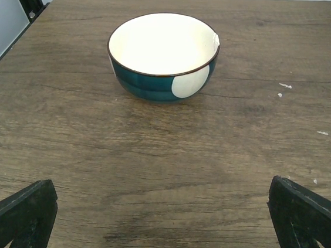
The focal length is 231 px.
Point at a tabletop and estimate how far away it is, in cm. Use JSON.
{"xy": [147, 161], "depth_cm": 21.7}
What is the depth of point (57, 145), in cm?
22.9
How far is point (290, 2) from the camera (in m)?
0.420
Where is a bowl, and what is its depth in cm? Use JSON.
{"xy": [164, 54], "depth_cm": 28.3}
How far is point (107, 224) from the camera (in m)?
0.181
